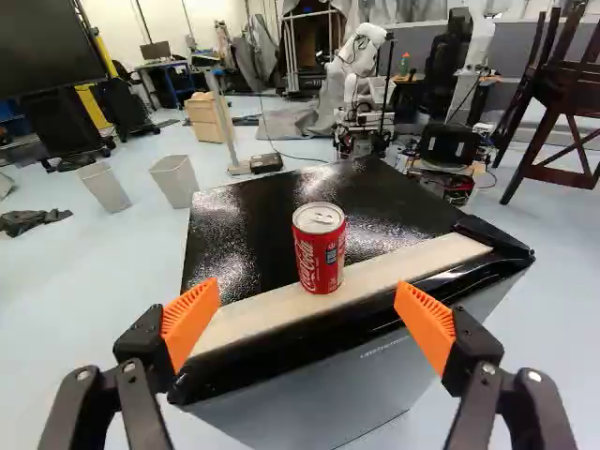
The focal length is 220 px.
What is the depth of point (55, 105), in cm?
267.5
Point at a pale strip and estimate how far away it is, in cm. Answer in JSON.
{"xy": [245, 323], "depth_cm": 26.6}
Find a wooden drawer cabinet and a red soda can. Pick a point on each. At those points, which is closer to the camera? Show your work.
Wooden drawer cabinet: pixel (208, 121), depth ≈ 316.7 cm
Red soda can: pixel (319, 254), depth ≈ 23.6 cm
Compare the depths: 23.6 < 316.7
Closer: red soda can
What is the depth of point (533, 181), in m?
1.933
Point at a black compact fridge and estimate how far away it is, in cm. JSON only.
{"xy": [235, 235], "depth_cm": 38.9}
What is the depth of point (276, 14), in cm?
668.3
